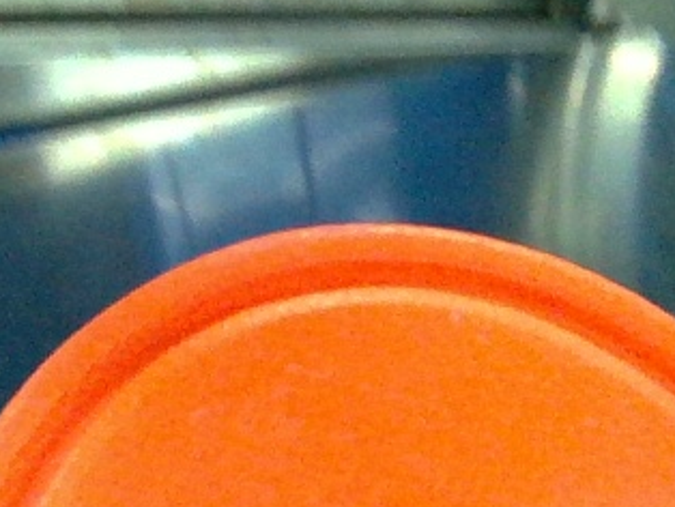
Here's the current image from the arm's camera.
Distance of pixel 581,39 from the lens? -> In this image, the depth of pixel 581,39 is roughly 55.4 centimetres.
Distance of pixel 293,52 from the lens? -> In this image, the depth of pixel 293,52 is roughly 49.6 centimetres.
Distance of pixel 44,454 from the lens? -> In this image, the depth of pixel 44,454 is roughly 7.5 centimetres.
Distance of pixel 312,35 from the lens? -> In this image, the depth of pixel 312,35 is roughly 50.9 centimetres.
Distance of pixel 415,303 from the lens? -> In this image, the depth of pixel 415,303 is roughly 7.8 centimetres.
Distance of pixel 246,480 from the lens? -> In this image, the depth of pixel 246,480 is roughly 7.8 centimetres.
